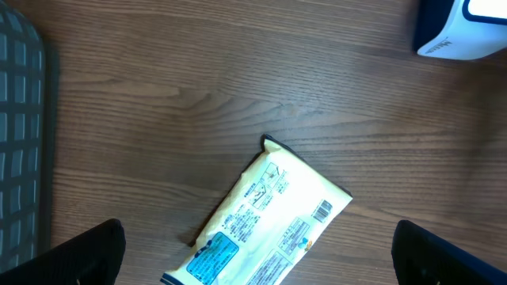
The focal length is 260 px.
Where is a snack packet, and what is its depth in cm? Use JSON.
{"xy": [282, 204], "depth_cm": 31.8}
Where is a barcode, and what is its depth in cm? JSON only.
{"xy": [321, 214], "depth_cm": 30.9}
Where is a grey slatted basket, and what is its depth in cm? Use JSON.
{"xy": [27, 138], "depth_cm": 26.1}
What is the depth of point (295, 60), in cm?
33.5
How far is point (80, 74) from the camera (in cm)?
32.2
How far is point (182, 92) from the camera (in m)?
0.33
